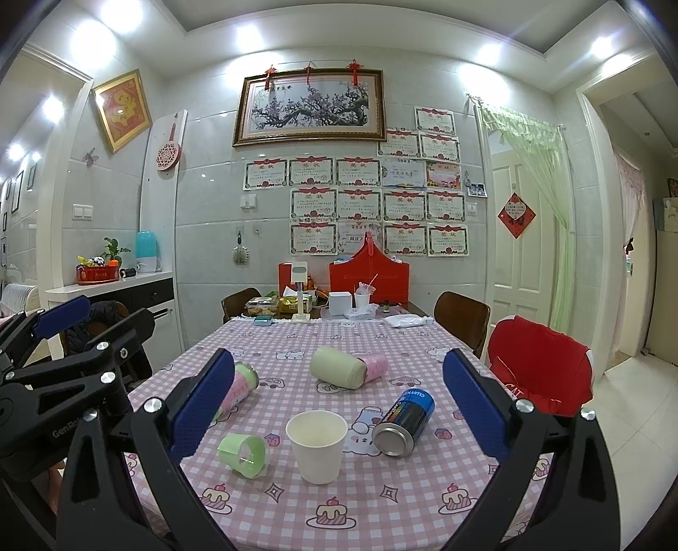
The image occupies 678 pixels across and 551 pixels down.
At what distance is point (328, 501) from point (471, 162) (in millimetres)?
1835

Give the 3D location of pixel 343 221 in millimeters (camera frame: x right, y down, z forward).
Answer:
(39, -323, 1511)

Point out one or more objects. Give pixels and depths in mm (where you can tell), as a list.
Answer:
- green cup [243,454]: 272 mm
- blue can [403,421]: 311 mm
- paper cup [317,444]

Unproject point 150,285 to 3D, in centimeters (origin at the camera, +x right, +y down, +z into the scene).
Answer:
(-113.3, 5.3, 129.2)

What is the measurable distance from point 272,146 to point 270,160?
3.61 inches

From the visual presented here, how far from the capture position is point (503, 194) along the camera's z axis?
207.0 centimetres

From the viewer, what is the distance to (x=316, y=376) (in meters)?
0.543

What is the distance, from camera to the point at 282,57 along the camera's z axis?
1383mm

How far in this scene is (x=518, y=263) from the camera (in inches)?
79.49

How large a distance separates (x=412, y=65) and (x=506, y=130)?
832mm

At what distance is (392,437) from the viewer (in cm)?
30.2

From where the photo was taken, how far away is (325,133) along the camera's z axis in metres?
1.440

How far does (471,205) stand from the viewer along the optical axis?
58.41 inches

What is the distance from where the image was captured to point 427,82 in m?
1.392

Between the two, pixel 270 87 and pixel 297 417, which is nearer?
pixel 297 417

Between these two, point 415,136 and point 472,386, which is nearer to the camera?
point 472,386

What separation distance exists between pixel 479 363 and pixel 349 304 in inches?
25.37
